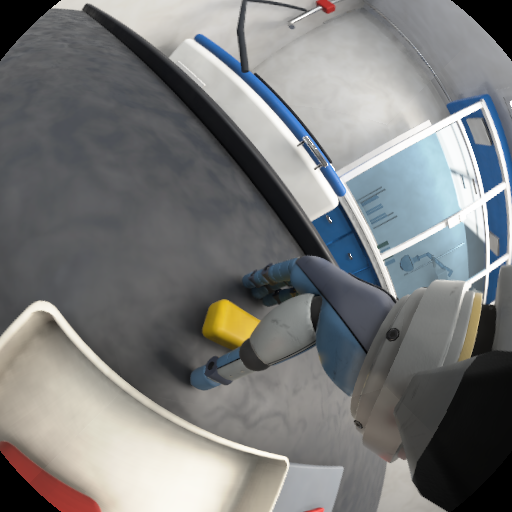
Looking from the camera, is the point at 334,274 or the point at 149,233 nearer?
the point at 334,274

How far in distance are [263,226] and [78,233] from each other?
22.4cm

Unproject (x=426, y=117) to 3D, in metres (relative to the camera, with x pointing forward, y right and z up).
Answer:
(1.652, 2.736, 2.222)

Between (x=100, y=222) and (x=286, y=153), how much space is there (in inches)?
52.21

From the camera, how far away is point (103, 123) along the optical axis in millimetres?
119

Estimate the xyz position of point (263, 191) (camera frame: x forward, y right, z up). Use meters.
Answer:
(0.304, 0.012, 0.105)

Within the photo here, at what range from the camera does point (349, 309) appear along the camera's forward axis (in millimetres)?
62

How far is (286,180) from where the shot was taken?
1.297m

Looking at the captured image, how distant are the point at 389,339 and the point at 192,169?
0.758ft

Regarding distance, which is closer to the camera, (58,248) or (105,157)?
(58,248)

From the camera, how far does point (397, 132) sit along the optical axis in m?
2.030

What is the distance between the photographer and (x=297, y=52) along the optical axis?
1.811 meters

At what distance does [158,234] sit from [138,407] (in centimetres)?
12.1

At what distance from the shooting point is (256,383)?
0.143 m

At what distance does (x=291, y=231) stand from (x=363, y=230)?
188.6cm

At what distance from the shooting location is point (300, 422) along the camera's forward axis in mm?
154

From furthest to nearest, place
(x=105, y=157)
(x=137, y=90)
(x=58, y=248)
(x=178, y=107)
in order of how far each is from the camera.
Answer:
(x=178, y=107), (x=137, y=90), (x=105, y=157), (x=58, y=248)

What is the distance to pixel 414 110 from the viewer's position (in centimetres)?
169.2

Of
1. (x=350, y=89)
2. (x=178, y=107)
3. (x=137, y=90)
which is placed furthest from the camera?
(x=350, y=89)

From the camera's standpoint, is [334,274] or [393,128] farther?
[393,128]

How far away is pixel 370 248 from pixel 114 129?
2311 millimetres

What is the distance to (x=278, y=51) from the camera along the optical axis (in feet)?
6.152

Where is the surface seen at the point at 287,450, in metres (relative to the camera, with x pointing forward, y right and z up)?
(0.122, 0.031, -0.194)
